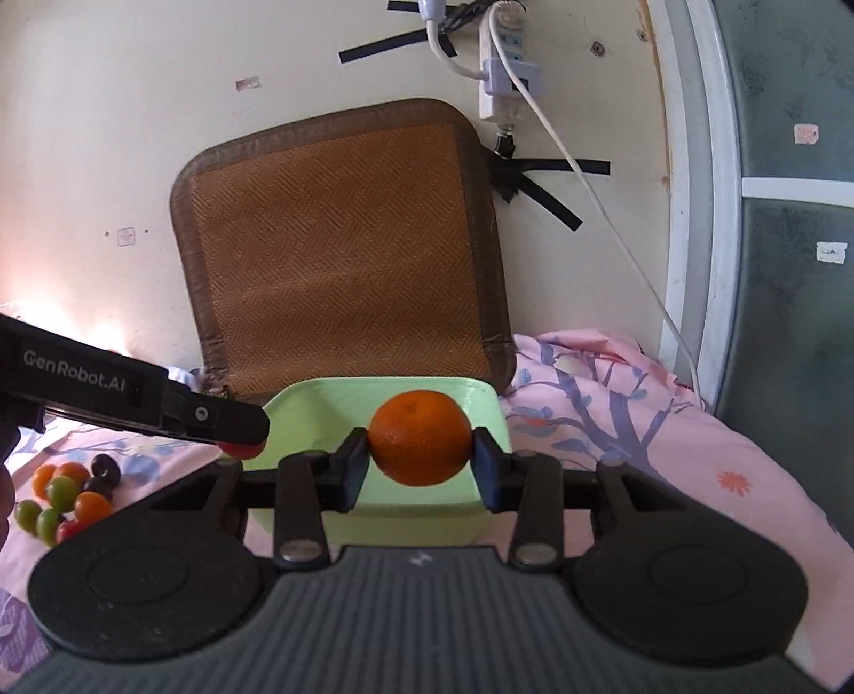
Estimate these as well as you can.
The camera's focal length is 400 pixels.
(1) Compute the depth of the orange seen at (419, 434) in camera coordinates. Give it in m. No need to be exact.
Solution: 0.12 meters
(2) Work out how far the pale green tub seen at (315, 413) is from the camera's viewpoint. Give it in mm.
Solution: 328 millimeters
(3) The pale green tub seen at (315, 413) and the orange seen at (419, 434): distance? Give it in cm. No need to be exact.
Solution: 22 centimeters
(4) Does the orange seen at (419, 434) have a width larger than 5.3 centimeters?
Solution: No
